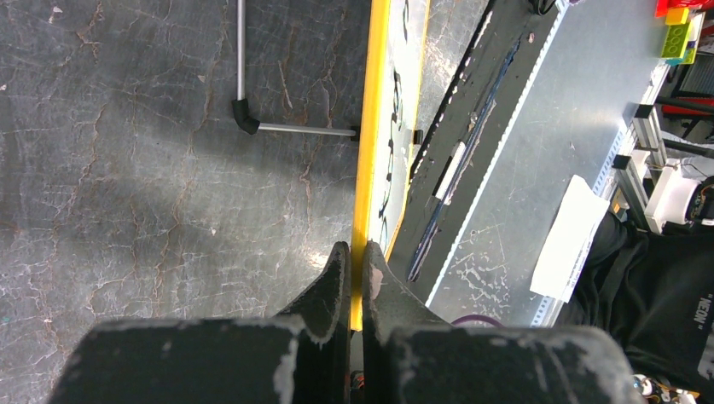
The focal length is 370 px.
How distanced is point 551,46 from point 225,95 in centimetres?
43.1

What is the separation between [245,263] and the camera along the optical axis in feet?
0.959

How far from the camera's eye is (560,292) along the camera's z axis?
2.257 ft

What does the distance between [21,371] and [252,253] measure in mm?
150

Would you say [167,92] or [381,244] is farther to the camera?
[167,92]

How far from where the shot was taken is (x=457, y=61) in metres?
0.378

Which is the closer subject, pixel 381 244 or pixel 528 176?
pixel 381 244

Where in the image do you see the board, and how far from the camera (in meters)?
(368, 127), 0.126 meters

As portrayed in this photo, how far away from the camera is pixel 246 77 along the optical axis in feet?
0.836

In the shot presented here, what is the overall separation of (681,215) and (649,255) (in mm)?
160

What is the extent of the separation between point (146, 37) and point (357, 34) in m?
0.154

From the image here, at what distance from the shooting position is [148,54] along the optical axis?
0.713 feet

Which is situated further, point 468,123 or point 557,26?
point 557,26

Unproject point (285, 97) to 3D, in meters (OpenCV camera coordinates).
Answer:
(-0.053, -0.078, 0.275)

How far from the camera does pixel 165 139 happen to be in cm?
23.5

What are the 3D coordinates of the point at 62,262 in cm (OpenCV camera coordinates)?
(-17.5, 3.6, 21.9)

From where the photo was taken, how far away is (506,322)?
610 mm

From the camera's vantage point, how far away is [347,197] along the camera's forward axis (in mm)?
338
